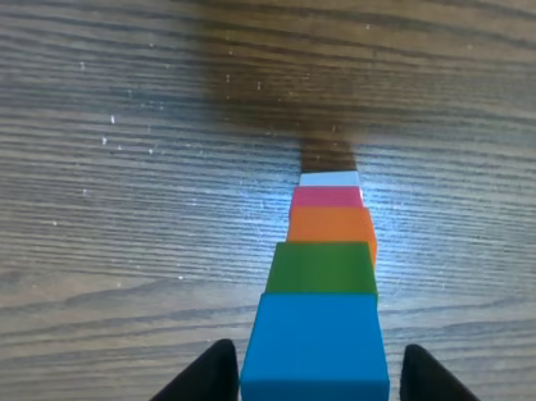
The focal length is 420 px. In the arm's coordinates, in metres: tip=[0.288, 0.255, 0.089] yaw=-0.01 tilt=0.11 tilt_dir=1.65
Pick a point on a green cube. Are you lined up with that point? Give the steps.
Green cube: pixel (314, 268)
Where the gripper would land: (318, 363)
Error right in the picture ≈ -0.001 m
Error up in the picture ≈ 0.021 m
Picture right, in the arm's axes = (cos(yaw), sin(yaw)) = (cos(-0.01), sin(-0.01)) = (1.000, -0.010)
Picture up, in the arm's axes = (-sin(yaw), cos(yaw)) = (0.010, 1.000)
Move = error right × picture right + error up × picture up = -0.001 × (1.000, -0.010) + 0.021 × (0.010, 1.000) = (-0.001, 0.021) m
New position = tip + move = (0.288, 0.255) + (-0.001, 0.021) = (0.287, 0.276) m
Length of the move = √((-0.001)² + 0.021²) = 0.021 m
Lined up (within 0.02 m)? 0.021 ≥ 0.02, so no
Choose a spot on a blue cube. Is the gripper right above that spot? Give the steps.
Blue cube: pixel (314, 370)
Where the gripper would land: (318, 363)
Error right in the picture ≈ 0.000 m
Error up in the picture ≈ 0.016 m
Picture right, in the arm's axes = (cos(yaw), sin(yaw)) = (cos(-0.01), sin(-0.01)) = (1.000, -0.010)
Picture up, in the arm's axes = (-sin(yaw), cos(yaw)) = (0.010, 1.000)
Move = error right × picture right + error up × picture up = 0.000 × (1.000, -0.010) + 0.016 × (0.010, 1.000) = (0.000, 0.016) m
New position = tip + move = (0.288, 0.255) + (0.000, 0.016) = (0.288, 0.271) m
Length of the move = √(0.000² + 0.016²) = 0.016 m
Lined up (within 0.02 m)? 0.016 < 0.02, so yes
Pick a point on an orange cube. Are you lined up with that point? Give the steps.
Orange cube: pixel (321, 223)
Where the gripper would land: (318, 363)
Error right in the picture ≈ 0.000 m
Error up in the picture ≈ 0.023 m
Picture right, in the arm's axes = (cos(yaw), sin(yaw)) = (cos(-0.01), sin(-0.01)) = (1.000, -0.010)
Picture up, in the arm's axes = (-sin(yaw), cos(yaw)) = (0.010, 1.000)
Move = error right × picture right + error up × picture up = 0.000 × (1.000, -0.010) + 0.023 × (0.010, 1.000) = (0.000, 0.023) m
New position = tip + move = (0.288, 0.255) + (0.000, 0.023) = (0.288, 0.278) m
Length of the move = √(0.000² + 0.023²) = 0.023 m
Lined up (within 0.02 m)? 0.023 ≥ 0.02, so no
